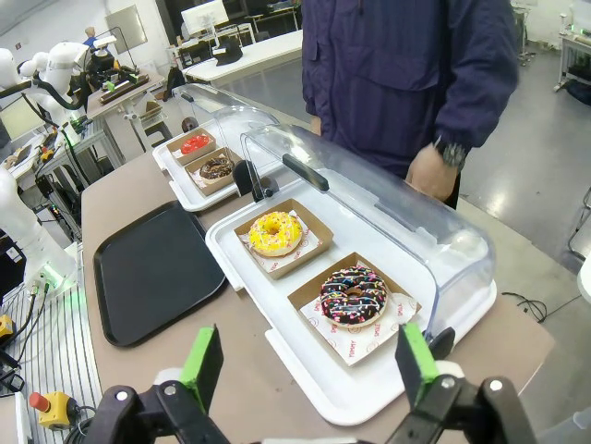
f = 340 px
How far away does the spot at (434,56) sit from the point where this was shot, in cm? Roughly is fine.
roughly 46 cm
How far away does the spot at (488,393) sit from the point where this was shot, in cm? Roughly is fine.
roughly 8 cm
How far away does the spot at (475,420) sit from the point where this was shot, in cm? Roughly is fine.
roughly 8 cm
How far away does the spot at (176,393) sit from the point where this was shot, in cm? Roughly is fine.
roughly 9 cm
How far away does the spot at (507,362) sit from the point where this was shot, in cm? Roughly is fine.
roughly 33 cm
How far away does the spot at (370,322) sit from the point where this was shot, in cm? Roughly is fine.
roughly 41 cm
